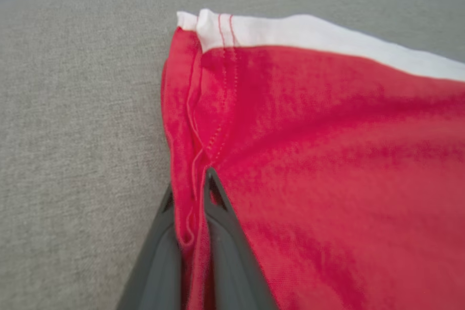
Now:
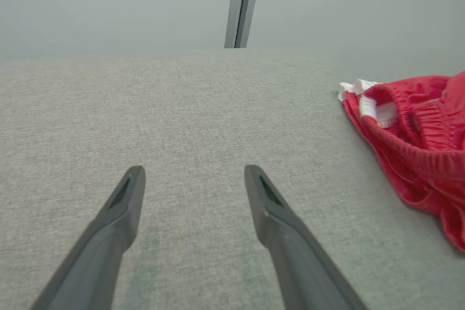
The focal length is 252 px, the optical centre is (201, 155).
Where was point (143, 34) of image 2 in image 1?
out of view
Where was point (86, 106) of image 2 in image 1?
[57, 186]
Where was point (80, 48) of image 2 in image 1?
out of view
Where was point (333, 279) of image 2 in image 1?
on the gripper
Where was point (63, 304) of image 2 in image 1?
on the gripper
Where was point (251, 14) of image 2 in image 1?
out of view
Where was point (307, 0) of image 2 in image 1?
out of view
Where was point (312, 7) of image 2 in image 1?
out of view
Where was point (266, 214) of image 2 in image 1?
on the gripper
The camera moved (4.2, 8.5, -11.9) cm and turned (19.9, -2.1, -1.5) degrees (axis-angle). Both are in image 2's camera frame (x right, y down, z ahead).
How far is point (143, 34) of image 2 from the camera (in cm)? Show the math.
Match in image 1: out of view, so can't triangulate
Estimated depth: about 56.4 cm
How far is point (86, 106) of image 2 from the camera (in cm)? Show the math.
Match in image 1: (57, 186)
Lens distortion: small
With the camera's turn undone = (57, 186) rotated by (-19.9, 2.1, 1.5) degrees = (52, 277)
Shift in y = 277 - 106 = 171 px
Pixels from centre = 277 - 155 = 122 px
Depth = (focal length * move down - pixels from centre * move ahead) / shift = (252 * 8.5 - 122 * (-11.9)) / 171 = (2142 - (-1451.8)) / 171 = 3593.8 / 171 = 21.0 cm
